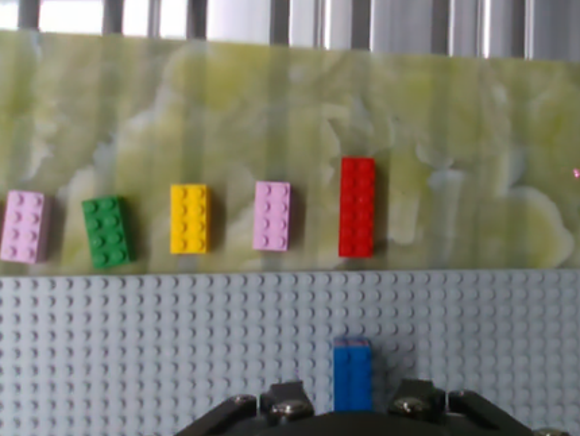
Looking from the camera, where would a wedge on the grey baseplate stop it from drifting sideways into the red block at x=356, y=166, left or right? right
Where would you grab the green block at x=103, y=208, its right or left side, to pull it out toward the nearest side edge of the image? left
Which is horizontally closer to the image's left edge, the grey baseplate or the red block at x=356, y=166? the grey baseplate
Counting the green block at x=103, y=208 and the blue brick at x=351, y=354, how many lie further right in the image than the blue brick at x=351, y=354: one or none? none
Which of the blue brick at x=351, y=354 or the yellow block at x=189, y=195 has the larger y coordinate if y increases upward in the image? the yellow block
